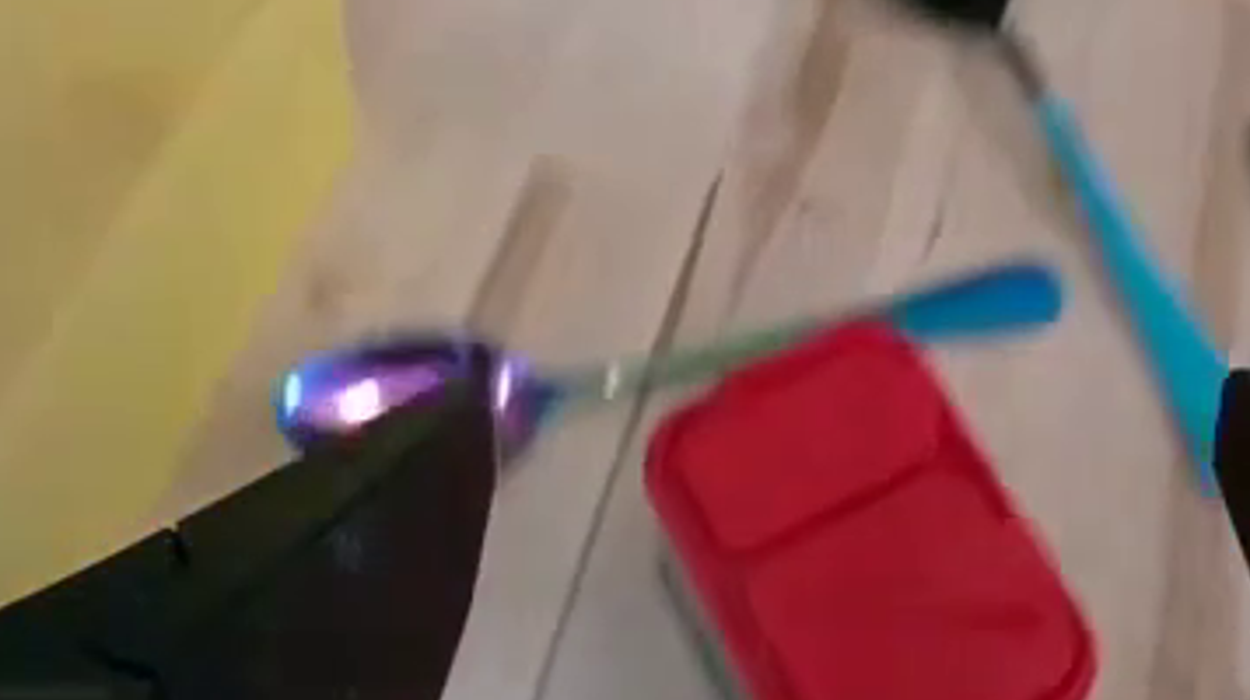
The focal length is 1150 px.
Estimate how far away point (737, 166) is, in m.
0.29
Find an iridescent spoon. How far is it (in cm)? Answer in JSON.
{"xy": [355, 379], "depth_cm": 23.6}
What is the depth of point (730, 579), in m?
0.16
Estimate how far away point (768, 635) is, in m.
0.16
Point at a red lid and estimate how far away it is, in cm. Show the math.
Pixel: (894, 614)
Endpoints: (730, 651), (999, 487)
Apparent size = sqrt((999 - 730)^2 + (651 - 487)^2) = 315 px
True size: about 4.6 cm
Distance = focal length * true size / apparent size = 1150 * 4.6 / 315 = 16.8 cm
